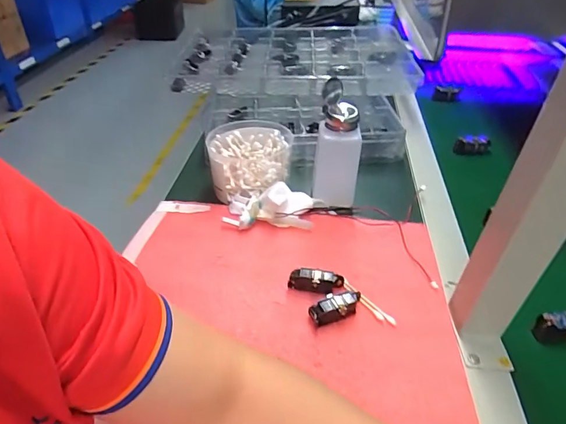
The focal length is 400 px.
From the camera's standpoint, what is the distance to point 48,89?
2320mm

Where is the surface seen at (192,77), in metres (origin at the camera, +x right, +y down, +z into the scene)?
(-0.166, -0.245, 0.712)

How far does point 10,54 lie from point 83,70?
1.741 feet

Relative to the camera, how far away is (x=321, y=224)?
1.660 feet

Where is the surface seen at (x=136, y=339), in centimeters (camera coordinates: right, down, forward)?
(-8.4, 7.3, 22.2)

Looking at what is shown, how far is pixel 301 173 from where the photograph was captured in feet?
2.053

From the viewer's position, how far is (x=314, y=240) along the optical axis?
19.05 inches

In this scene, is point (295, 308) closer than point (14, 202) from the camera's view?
No

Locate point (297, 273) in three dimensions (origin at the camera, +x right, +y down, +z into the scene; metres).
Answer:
(0.014, 0.064, 0.421)

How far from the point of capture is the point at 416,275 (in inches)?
17.42

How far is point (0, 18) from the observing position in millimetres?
1899

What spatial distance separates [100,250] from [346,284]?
26.4 cm

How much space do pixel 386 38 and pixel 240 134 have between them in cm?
46.4

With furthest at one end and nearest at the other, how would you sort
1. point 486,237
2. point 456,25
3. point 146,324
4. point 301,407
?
point 456,25
point 486,237
point 301,407
point 146,324

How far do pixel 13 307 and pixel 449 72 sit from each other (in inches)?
48.43

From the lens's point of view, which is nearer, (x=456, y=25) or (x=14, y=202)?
(x=14, y=202)

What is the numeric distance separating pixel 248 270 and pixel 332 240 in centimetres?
10.9

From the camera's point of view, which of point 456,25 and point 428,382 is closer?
point 428,382

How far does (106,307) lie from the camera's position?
8.27 inches

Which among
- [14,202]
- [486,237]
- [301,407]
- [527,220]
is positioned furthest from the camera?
[486,237]

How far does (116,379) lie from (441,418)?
0.254 metres

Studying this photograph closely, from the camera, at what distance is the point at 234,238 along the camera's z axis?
0.477m

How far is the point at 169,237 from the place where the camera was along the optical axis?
46.8 centimetres
